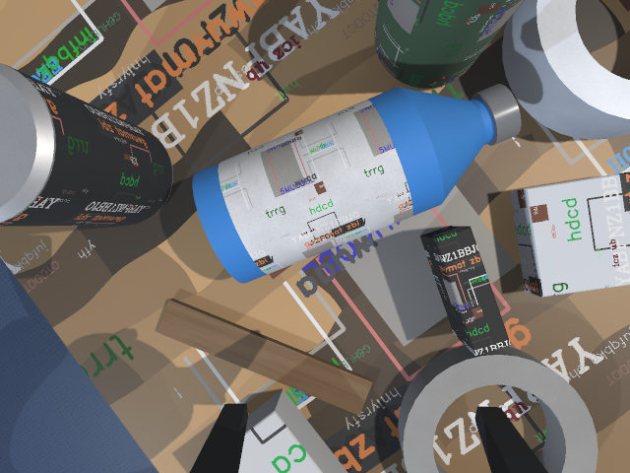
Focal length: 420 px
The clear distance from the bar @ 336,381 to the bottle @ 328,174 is 1.6 inches.
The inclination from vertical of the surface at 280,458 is 90 deg.
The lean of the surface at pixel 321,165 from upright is 79 deg.
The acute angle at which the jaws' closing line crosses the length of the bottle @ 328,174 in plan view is 22 deg.
